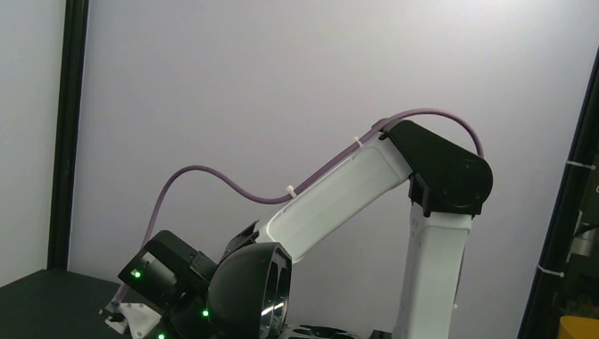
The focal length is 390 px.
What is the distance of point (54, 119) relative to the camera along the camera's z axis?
32.85 inches

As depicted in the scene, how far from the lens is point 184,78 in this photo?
815mm

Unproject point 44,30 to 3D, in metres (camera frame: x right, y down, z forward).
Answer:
(-0.493, -0.269, 0.773)

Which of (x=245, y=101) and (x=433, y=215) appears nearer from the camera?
(x=433, y=215)

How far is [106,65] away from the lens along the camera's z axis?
842mm

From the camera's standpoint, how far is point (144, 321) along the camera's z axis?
44.5 cm

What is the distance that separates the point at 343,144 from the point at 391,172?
368mm

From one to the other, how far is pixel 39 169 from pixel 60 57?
0.768 ft

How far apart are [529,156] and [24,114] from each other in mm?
965

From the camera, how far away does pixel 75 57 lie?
829mm

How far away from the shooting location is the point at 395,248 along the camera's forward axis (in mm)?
776

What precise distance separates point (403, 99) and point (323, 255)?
0.353 metres

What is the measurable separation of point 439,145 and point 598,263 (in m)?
0.565

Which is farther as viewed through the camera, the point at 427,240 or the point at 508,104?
the point at 508,104

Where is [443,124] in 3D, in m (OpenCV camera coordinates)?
(0.274, -0.086, 0.730)

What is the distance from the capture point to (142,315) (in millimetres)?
450

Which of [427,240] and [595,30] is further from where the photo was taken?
[595,30]

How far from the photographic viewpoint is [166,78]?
82.2cm

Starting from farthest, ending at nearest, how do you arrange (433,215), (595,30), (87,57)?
1. (87,57)
2. (595,30)
3. (433,215)

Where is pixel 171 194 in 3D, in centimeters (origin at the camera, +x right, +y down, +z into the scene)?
(-27.5, 5.3, 85.0)

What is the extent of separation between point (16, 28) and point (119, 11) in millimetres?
188

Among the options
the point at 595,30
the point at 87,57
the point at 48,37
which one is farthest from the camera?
the point at 87,57

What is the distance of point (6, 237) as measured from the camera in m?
0.768
